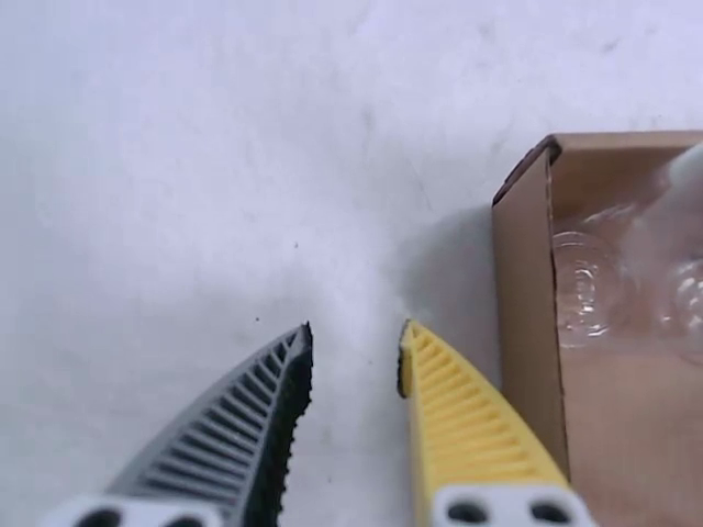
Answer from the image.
1. Depth-wise, pixel (478, 473) or the box wall near (526, 298): which comes first?
pixel (478, 473)
2. Let me know the depth of pixel (423, 178).
approx. 16.0 centimeters
3. camera to pixel (538, 156) distance pls
approx. 11.9 centimeters
4. Would pixel (653, 266) be more than 30 centimeters from the camera in this shot? Reply YES or NO.
NO
5. How far off is the box wall near (526, 298) from pixel (576, 397)?
approx. 4.4 centimeters
6. how far between pixel (653, 266) and pixel (538, 156)
approx. 6.6 centimeters
